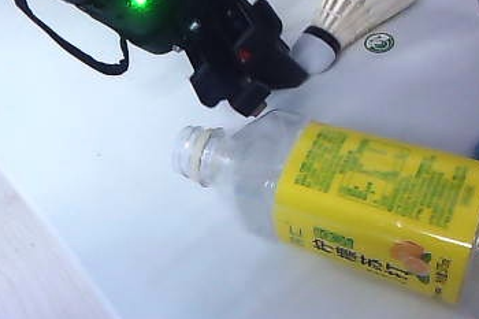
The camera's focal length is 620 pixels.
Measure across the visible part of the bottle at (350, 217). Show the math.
Actual size ≈ 6.1 cm
Edge pixels: (334, 260), (380, 138)
Size in pixels = √((380 − 334)² + (260 − 138)²) = 130 px
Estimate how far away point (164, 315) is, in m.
0.321
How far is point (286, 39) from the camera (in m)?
0.434
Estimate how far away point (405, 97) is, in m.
0.375
